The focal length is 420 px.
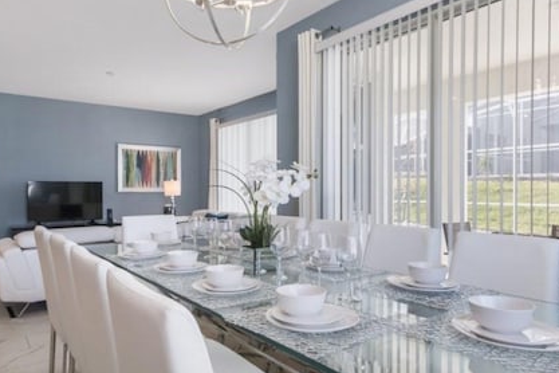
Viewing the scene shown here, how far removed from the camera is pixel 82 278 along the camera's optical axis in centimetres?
108

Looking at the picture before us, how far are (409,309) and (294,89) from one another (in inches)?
121

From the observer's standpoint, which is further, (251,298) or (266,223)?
(266,223)

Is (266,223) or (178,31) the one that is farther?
(178,31)

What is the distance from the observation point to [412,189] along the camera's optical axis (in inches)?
120

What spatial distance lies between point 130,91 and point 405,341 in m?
6.19

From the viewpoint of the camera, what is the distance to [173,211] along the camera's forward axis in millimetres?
7369

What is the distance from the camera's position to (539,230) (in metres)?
2.41

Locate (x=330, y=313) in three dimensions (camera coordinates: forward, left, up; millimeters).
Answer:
(1220, -146, -373)

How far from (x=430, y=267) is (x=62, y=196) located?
253 inches

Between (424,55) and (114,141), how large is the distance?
19.2 feet

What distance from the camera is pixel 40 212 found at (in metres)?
6.31

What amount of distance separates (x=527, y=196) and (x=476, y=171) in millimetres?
312

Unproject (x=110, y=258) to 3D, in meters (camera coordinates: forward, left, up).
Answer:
(2.17, 0.92, -0.39)

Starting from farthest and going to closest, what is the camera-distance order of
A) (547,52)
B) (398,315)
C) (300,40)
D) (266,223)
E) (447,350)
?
(300,40)
(547,52)
(266,223)
(398,315)
(447,350)

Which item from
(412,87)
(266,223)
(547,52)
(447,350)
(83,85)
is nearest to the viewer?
(447,350)

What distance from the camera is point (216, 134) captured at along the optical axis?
7.69 meters

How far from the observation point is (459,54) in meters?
2.81

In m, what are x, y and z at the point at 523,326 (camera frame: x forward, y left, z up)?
(1.06, -0.59, -0.35)

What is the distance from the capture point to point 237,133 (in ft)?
23.9

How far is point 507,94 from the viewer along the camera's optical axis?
8.32ft

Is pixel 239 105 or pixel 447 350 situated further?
pixel 239 105

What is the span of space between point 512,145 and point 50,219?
6382mm
